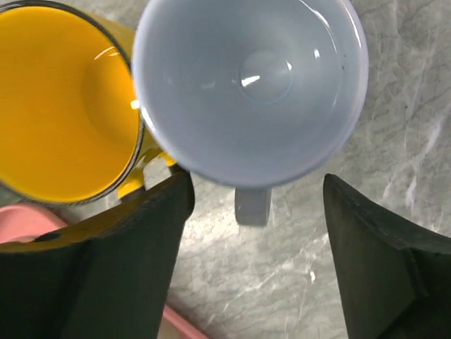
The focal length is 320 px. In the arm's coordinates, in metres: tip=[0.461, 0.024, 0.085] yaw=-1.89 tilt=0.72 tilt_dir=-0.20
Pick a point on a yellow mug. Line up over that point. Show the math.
Yellow mug: at (76, 143)
Going straight down, the gripper lands at: (254, 181)
Gap right in the image ≈ -0.110 m
Gap up in the image ≈ 0.011 m
Image right, in the arm's axes = (cos(yaw), sin(yaw)) = (cos(-1.89), sin(-1.89)) = (-0.314, -0.949)
Image up, in the arm's axes = (-sin(yaw), cos(yaw)) = (0.949, -0.314)
Move = gap right × image right + gap up × image up = -0.110 × (-0.314, -0.949) + 0.011 × (0.949, -0.314) = (0.045, 0.101) m
New position = tip + move = (0.461, 0.024) + (0.045, 0.101) = (0.506, 0.125) m
Distance to move = √(0.045² + 0.101²) = 0.111 m
Lined up before moving (within 0.02 m)? 0.111 ≥ 0.02, so no
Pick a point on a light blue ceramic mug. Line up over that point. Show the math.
Light blue ceramic mug: at (224, 37)
Going straight down, the gripper lands at: (254, 181)
Gap right in the image ≈ -0.014 m
Gap up in the image ≈ 0.065 m
Image right, in the arm's axes = (cos(yaw), sin(yaw)) = (cos(-1.89), sin(-1.89)) = (-0.314, -0.949)
Image up, in the arm's axes = (-sin(yaw), cos(yaw)) = (0.949, -0.314)
Move = gap right × image right + gap up × image up = -0.014 × (-0.314, -0.949) + 0.065 × (0.949, -0.314) = (0.066, -0.007) m
New position = tip + move = (0.461, 0.024) + (0.066, -0.007) = (0.527, 0.017) m
Distance to move = √(0.066² + (-0.007)²) = 0.066 m
Lined up before moving (within 0.02 m)? 0.066 ≥ 0.02, so no
